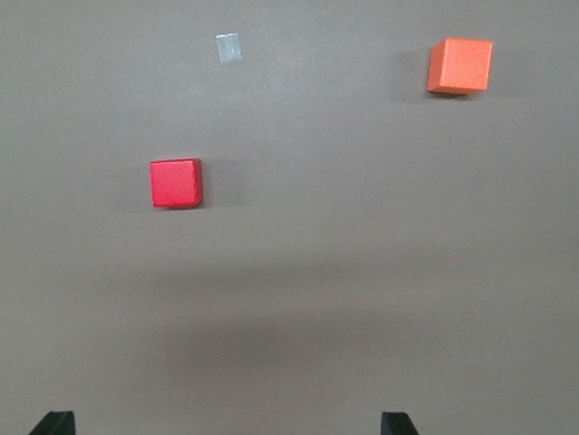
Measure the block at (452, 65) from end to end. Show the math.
True span: about 5.7 cm
Edge pixels: (431, 63), (488, 69)
Span in pixels = sqrt((488 - 431)^2 + (69 - 63)^2) = 57 px
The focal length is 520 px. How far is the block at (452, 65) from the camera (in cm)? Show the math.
Depth = focal length * true span / span in pixels = 520 * 5.7 / 57 = 52.0 cm
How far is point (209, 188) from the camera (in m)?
0.601
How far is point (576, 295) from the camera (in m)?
0.614
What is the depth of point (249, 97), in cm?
58.3
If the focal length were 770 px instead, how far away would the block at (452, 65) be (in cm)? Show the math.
Depth = focal length * true span / span in pixels = 770 * 5.7 / 57 = 77.0 cm
